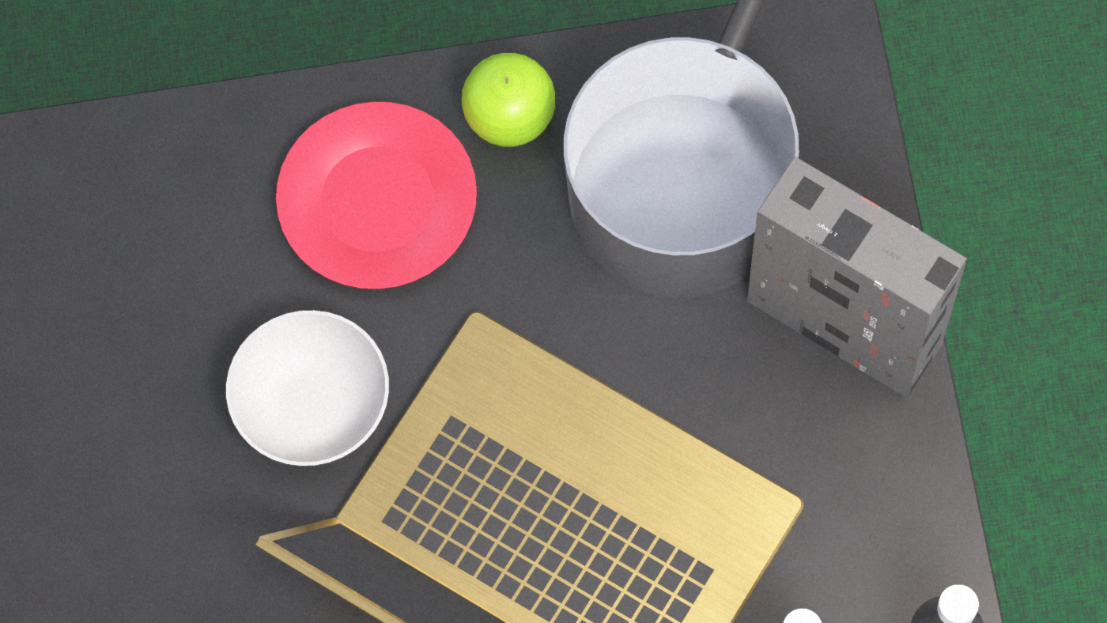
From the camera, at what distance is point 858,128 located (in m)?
2.871

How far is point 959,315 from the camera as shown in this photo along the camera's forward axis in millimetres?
3639

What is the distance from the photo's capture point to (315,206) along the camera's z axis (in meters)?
2.850

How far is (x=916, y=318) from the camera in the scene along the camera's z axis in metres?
2.604

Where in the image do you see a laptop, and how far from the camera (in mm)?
(542,504), 2749 mm

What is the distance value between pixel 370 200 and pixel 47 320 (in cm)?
30.2

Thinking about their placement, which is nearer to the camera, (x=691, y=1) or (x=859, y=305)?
(x=859, y=305)

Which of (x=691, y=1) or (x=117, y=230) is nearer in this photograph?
(x=117, y=230)

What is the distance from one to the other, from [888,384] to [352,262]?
478 mm

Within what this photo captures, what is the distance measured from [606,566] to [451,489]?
0.148 m

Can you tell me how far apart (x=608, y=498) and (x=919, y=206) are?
1042 mm

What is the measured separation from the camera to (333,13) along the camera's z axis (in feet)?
12.394

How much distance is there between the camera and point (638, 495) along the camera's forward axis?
2751 millimetres

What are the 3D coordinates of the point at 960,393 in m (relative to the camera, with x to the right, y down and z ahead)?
(0.454, 0.091, 3.609)

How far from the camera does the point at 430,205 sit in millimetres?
2850

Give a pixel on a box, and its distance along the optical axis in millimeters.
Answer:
(852, 277), 2610 millimeters

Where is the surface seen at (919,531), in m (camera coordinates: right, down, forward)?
(0.311, 0.187, 2.748)

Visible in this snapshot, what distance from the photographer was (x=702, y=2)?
3.773m

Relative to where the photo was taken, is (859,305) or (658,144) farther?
(658,144)
